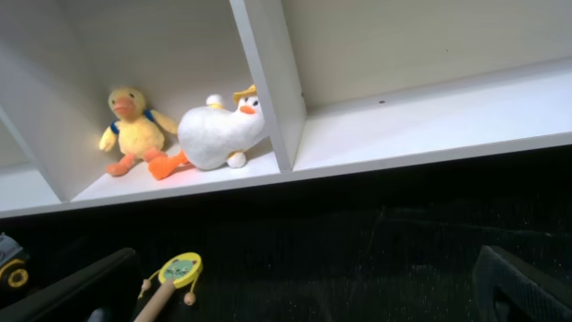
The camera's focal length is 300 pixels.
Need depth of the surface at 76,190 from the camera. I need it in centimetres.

41.7 centimetres.

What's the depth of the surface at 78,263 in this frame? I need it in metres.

0.426 metres.

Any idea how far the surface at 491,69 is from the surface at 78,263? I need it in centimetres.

65.3 centimetres.

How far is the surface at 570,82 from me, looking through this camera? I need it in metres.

0.348 metres.

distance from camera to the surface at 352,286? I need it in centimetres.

28.0 centimetres.

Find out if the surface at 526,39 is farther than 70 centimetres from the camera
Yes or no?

No.

